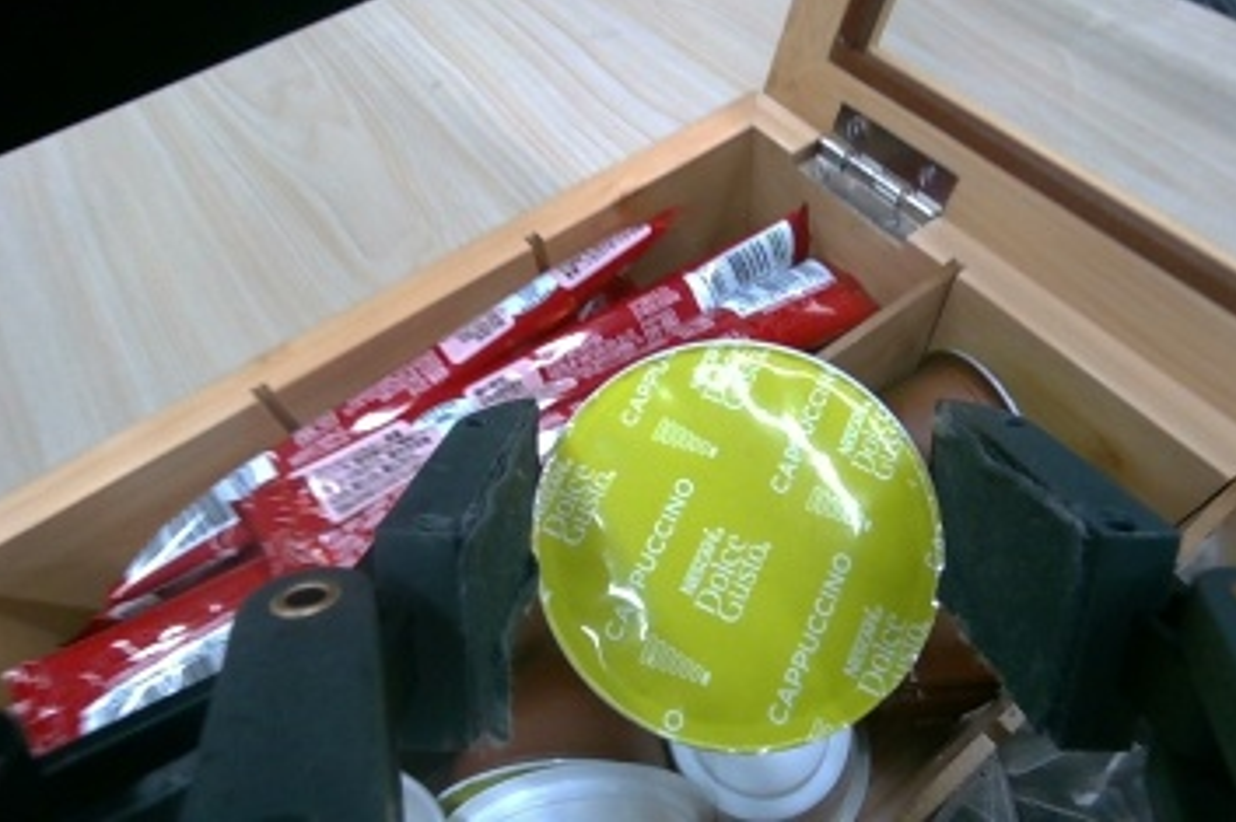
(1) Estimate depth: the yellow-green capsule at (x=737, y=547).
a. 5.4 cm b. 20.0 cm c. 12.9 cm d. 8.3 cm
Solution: d
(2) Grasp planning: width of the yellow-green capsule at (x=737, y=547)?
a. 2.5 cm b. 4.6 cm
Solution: b
